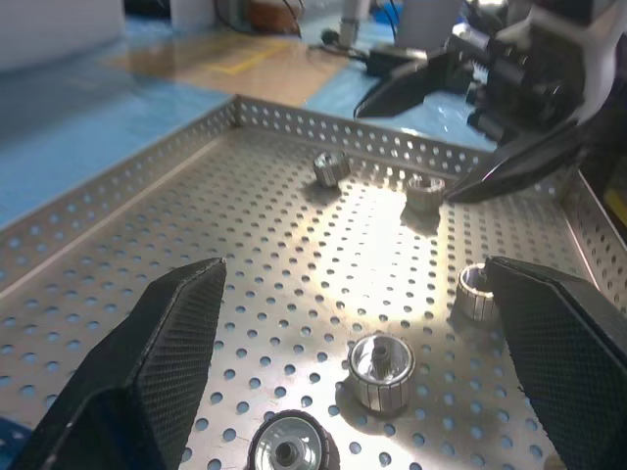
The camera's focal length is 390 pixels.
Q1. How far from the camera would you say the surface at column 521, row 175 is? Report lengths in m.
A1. 0.179m

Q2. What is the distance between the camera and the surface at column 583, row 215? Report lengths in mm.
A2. 370mm

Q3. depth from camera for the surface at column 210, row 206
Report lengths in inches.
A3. 13.6in

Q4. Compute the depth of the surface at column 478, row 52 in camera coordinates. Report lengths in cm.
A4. 20.3cm

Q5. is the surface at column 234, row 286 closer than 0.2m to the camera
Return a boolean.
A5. false

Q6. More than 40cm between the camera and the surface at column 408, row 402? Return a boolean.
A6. false

